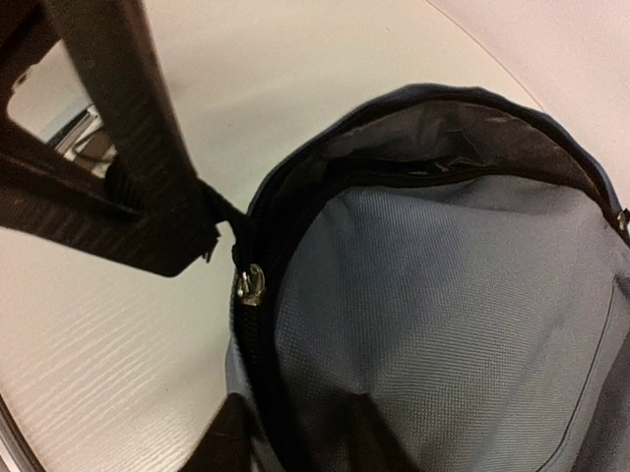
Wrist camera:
### What's the z-distance of the slider located at (248, 283) from the camera?
The camera is 9.2 cm from the slider located at (248, 283).

